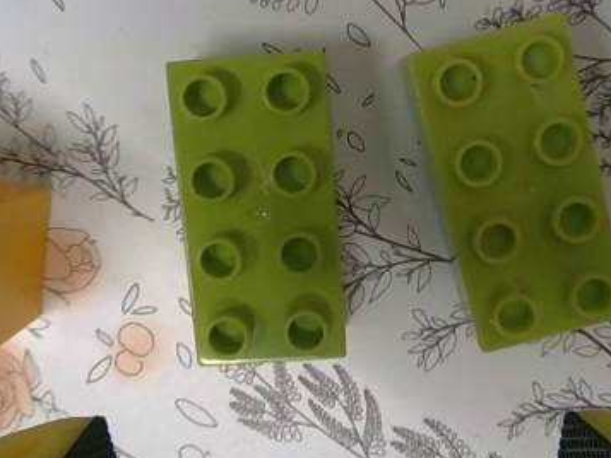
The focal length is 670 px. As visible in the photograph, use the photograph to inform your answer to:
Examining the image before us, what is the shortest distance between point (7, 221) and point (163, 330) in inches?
1.75

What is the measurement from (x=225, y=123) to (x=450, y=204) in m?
0.047

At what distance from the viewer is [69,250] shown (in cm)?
15.9

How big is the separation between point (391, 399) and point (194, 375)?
0.048 metres

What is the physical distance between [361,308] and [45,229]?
0.076m

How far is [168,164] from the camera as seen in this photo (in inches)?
6.06

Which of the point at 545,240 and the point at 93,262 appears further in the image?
the point at 93,262

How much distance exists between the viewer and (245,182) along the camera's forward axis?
0.133 meters

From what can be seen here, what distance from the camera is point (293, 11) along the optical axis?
0.146 meters

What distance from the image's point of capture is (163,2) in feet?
0.482

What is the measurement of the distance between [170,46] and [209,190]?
0.038 m

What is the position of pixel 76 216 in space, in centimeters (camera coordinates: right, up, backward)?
(-5.3, 0.3, -15.7)

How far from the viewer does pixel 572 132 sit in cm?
12.7

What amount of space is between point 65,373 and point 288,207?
0.074 meters

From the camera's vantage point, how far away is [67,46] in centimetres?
15.0

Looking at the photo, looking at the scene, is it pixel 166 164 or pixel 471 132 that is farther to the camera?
pixel 166 164

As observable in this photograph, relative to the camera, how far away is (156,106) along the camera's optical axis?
0.151m

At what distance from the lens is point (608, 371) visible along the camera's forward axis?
0.519 feet

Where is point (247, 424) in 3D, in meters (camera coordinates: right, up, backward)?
(-0.014, -0.047, -0.165)

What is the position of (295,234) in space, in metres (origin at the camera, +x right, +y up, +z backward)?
(-0.002, -0.001, -0.132)

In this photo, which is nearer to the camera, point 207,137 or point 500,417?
point 207,137
